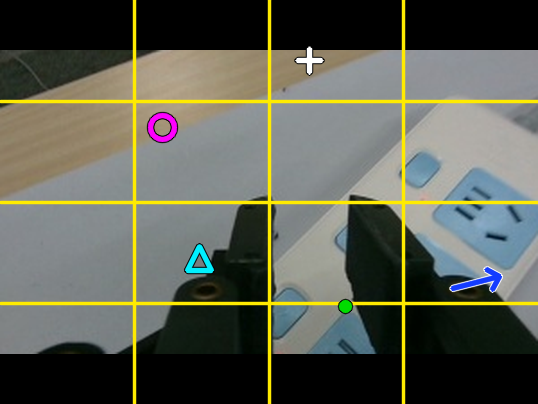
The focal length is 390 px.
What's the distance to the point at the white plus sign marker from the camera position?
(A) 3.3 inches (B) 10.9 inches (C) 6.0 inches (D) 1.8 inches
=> B
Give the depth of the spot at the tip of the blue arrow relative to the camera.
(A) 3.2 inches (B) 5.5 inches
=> B
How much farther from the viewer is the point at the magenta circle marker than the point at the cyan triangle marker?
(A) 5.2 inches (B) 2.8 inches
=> B
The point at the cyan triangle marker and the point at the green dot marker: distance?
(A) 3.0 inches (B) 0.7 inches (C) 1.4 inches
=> A
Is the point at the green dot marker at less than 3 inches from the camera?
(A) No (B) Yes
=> A
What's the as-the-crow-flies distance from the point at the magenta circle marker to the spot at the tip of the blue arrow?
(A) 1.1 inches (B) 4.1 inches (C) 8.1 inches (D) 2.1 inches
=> C
